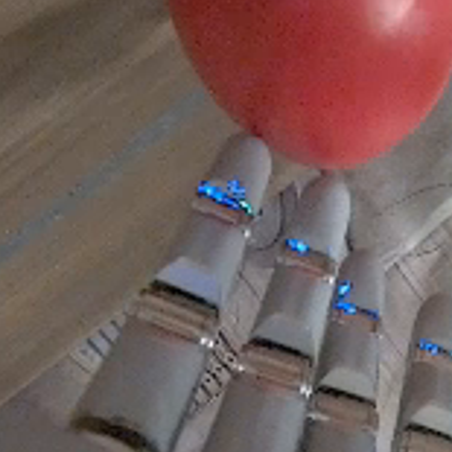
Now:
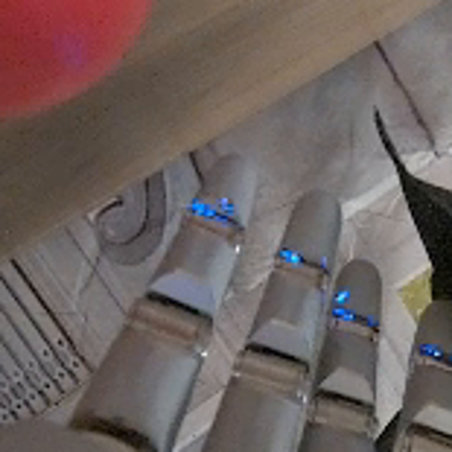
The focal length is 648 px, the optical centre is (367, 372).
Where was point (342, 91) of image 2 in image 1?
[451, 88]
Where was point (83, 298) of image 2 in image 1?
[232, 301]
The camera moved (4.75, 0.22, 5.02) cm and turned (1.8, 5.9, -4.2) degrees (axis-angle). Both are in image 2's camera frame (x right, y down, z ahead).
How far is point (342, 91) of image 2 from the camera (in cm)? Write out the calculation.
In image 1: (451, 88)
Lens distortion: small, but non-square pixels can throw off triangulation
Depth by eye ≈ 49.7 cm
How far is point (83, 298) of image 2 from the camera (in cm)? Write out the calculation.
In image 1: (232, 301)
Lens distortion: small, but non-square pixels can throw off triangulation
Depth by eye ≈ 49.4 cm
